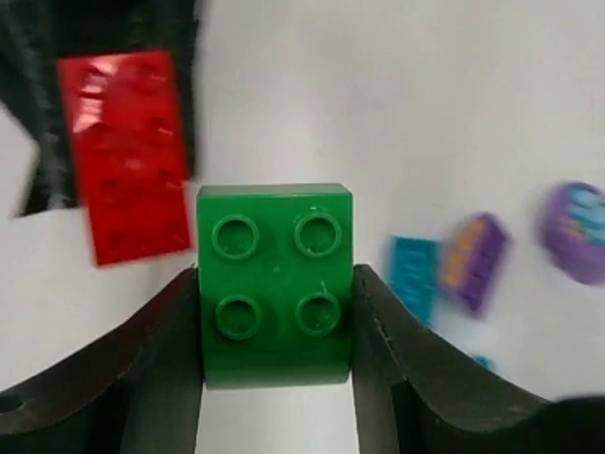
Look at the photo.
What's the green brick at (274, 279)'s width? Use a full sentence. To fit around the green brick at (274, 279), the fingers should spread 0.031 metres.
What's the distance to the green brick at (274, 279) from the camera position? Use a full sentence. Judging by eye, the green brick at (274, 279) is 0.131 metres from the camera.
